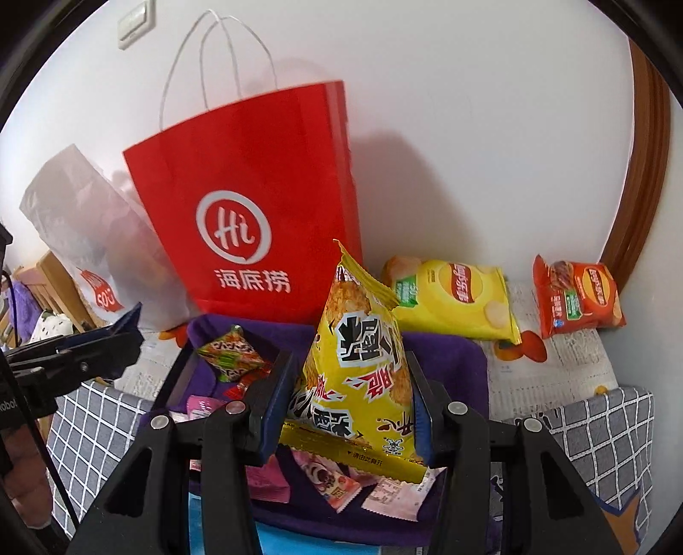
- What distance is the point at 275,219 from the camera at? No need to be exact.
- 22 centimetres.
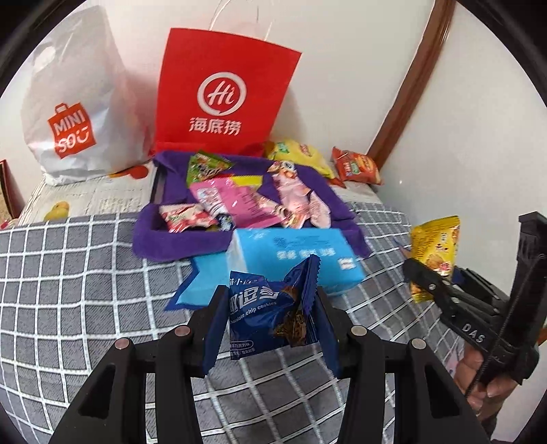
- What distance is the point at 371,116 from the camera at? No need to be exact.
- 56 centimetres.
